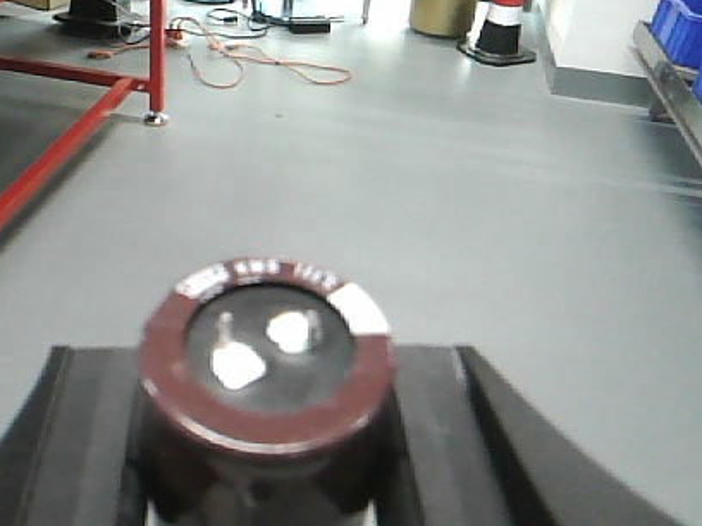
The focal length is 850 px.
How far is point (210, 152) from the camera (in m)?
2.52
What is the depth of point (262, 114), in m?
2.77
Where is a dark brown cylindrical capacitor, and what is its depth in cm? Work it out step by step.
Location: (267, 366)
Endpoints: (143, 437), (379, 437)
Span in pixels = 379 - 143 = 236 px
True span ≈ 2.5 cm
Distance from the camera = focal length × true span / span in pixels = 850 × 2.5 / 236 = 9.0 cm
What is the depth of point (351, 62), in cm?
322.0
